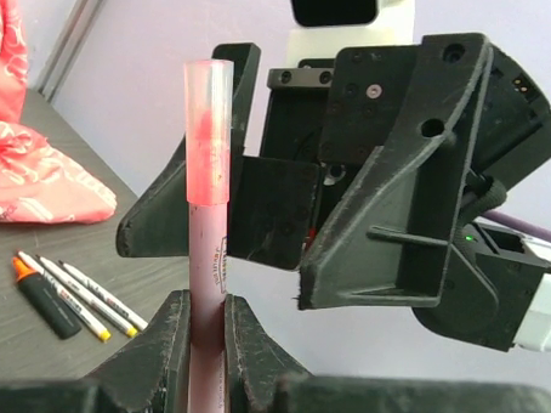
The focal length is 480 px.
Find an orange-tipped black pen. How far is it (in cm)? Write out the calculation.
Location: (33, 286)
Opposite edges: (12, 260), (75, 335)
Size in the image = sqrt((75 - 12)^2 + (335 - 260)^2) = 98 px
Physical size: about 10.0 cm
Depth = focal length * physical size / size in the image = 480 * 10.0 / 98 = 49.0 cm
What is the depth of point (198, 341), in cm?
14.3
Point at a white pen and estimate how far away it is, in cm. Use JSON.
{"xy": [106, 295], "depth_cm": 51.9}
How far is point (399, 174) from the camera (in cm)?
15.2
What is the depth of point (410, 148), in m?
0.16
